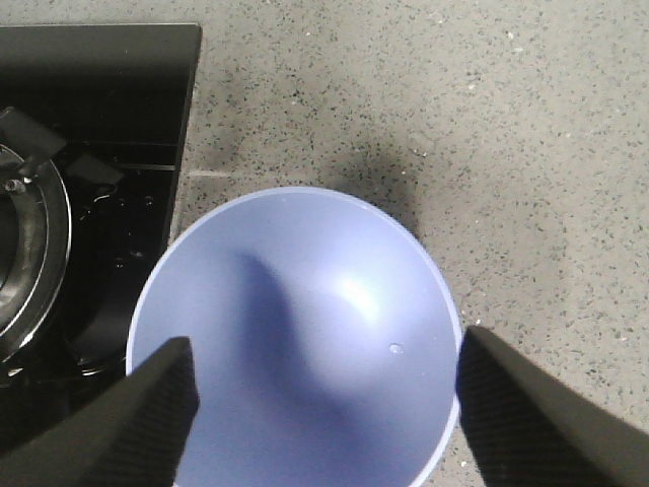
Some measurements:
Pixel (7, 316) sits 30.6 centimeters from the camera.
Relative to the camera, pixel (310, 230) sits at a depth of 26.4 centimeters.
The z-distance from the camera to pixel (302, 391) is 27.0 centimeters.
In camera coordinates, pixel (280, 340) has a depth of 28.0 centimeters.
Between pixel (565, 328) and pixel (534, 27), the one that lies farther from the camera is pixel (534, 27).
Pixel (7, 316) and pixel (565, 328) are 32.5 centimeters apart.
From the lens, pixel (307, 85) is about 32.5 centimeters away.
